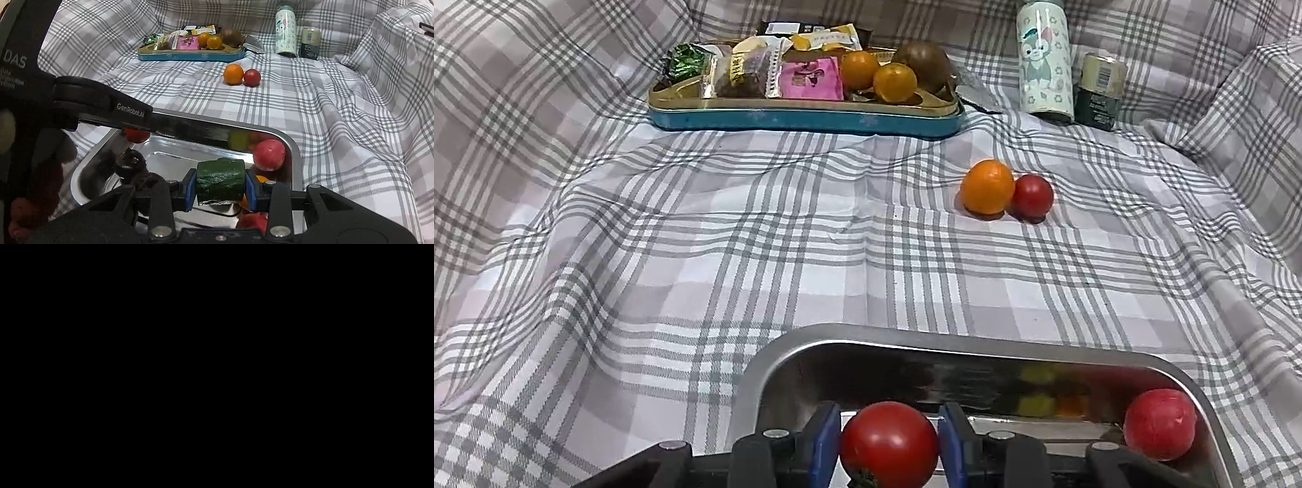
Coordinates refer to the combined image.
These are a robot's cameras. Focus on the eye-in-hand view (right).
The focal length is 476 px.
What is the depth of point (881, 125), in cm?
40.5
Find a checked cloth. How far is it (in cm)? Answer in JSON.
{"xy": [698, 243], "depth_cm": 28.0}
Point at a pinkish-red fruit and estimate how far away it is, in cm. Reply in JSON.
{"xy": [1159, 423], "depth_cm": 21.9}
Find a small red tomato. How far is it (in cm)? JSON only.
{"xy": [1033, 195], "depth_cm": 33.5}
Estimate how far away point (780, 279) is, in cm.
26.9
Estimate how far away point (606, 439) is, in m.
0.172
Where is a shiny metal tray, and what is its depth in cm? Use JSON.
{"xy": [953, 341], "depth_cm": 23.4}
